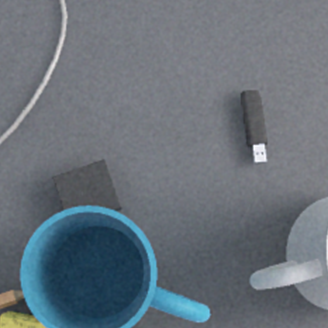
1. Camera distance of the block @ [87, 187] in millimeters? Tell me briefly.
The block @ [87, 187] is at a depth of 368mm.
2. farther from camera: the point at [72, 324] or the point at [161, 228]? Answer in a sentence.
Between the point at [72, 324] and the point at [161, 228], the one lying at greater depth is the point at [161, 228].
3. Between the plug @ [253, 124] and the point at [72, 324], how far is it in millimeters? Answer in a sentence.
The vector from the point at [72, 324] to the plug @ [253, 124] has a length of 181mm.
4. Can you tell how far the mug @ [95, 276] is from the camera in millimeters? Tell me briefly.
In camera coordinates, the mug @ [95, 276] has a depth of 372mm.
5. How far is the block @ [87, 187] from the mug @ [95, 276] in millimeters? Answer in a sentence.
The estimated distance from the mug @ [95, 276] to the block @ [87, 187] is 59mm.
6. Along the viewing direction, how far away is the point at [269, 223] in millimeters? Answer in a sentence.
Along the camera's viewing axis, the point at [269, 223] is 390mm out.
7. how far away is the point at [237, 218] from the camera in this shot
I need it in millimeters. Answer in a sentence.
The range from the camera to the point at [237, 218] is 389mm.
8. Please tell me the depth of the point at [18, 131] as seen from the camera. I need it in millimeters. Answer in a sentence.
Judging by eye, the point at [18, 131] is 390mm from the camera.
